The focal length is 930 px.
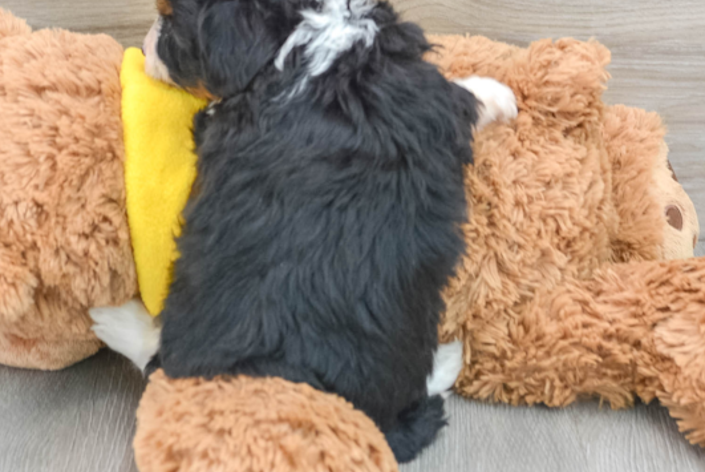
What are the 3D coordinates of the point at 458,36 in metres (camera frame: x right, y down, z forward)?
(0.10, -0.19, 0.87)

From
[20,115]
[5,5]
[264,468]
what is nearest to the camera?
[264,468]

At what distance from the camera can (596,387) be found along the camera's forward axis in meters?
0.80

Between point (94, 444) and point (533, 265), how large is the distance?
0.40 metres

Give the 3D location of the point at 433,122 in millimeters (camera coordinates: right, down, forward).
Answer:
(60, -83, 678)

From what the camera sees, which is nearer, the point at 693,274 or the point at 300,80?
the point at 300,80

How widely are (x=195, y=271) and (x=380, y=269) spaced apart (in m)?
0.14

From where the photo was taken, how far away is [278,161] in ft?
2.16

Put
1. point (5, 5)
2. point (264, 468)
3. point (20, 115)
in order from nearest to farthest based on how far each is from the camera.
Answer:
point (264, 468) → point (20, 115) → point (5, 5)

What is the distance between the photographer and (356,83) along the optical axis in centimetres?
66

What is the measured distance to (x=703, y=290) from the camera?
773 millimetres

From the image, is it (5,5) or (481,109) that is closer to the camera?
(481,109)

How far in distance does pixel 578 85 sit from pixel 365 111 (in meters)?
0.21

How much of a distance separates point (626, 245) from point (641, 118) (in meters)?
0.12

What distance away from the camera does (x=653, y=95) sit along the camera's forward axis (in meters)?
0.97

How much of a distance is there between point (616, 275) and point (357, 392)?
10.5 inches

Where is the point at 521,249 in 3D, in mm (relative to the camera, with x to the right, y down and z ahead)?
(141, 11, 774)

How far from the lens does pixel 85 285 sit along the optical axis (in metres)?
0.74

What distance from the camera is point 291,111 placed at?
2.15 ft

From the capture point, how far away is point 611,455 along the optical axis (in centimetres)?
77

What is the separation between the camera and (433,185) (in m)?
0.68

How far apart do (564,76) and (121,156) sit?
1.20 ft
